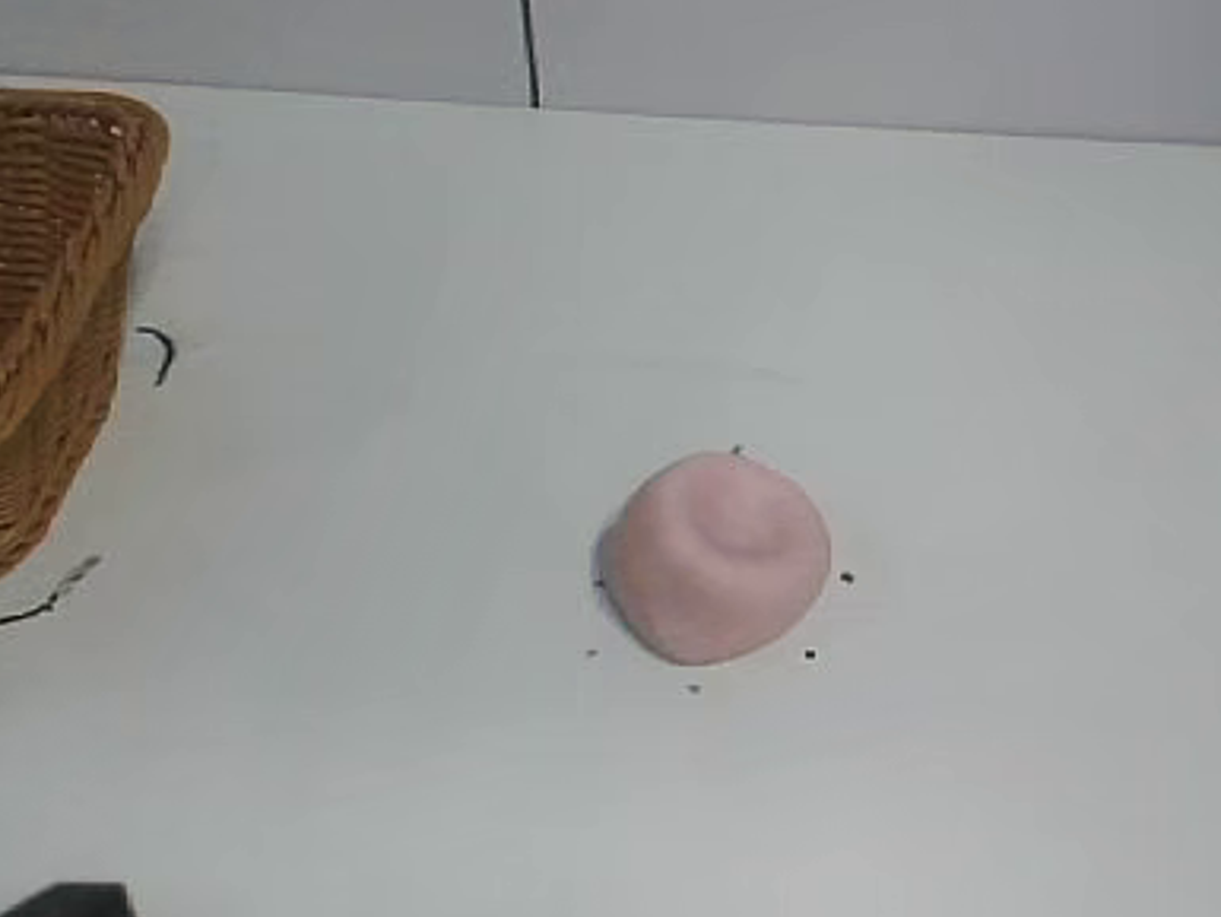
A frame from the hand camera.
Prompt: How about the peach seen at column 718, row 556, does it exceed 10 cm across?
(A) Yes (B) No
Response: B

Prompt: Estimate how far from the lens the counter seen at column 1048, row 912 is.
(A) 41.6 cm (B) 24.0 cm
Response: A

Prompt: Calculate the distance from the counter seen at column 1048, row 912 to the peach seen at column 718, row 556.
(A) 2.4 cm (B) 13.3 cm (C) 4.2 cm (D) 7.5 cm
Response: B

